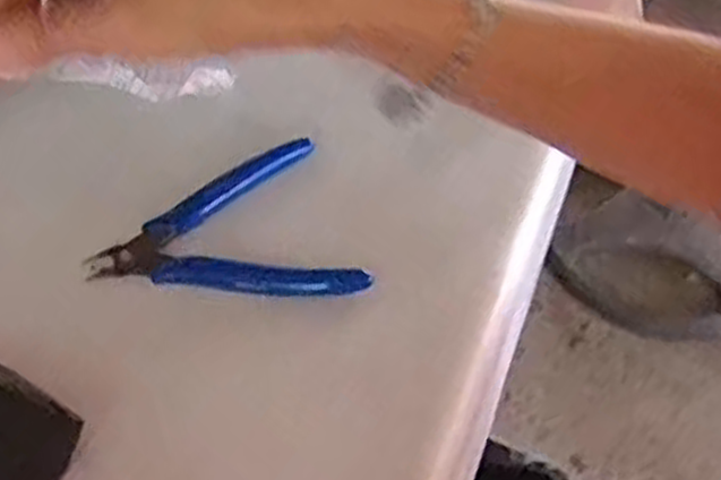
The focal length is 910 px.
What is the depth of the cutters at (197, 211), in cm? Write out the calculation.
Endpoints: (94, 255), (304, 160)
True span ≈ 10.6 cm
Apparent span = √((304 − 94)² + (255 − 160)²) = 230 px
Depth = focal length × true span ÷ apparent span = 910 × 10.6 ÷ 230 = 41.9 cm
